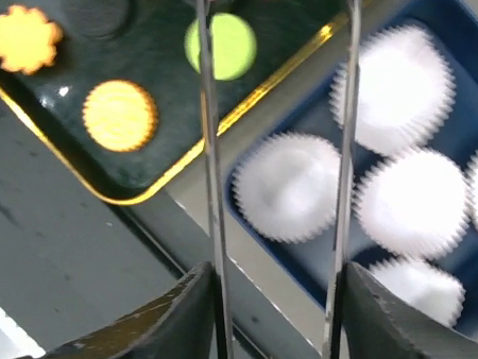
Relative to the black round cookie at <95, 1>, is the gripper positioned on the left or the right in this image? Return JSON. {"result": "right"}
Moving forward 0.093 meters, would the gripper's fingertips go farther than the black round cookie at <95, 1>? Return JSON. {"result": false}
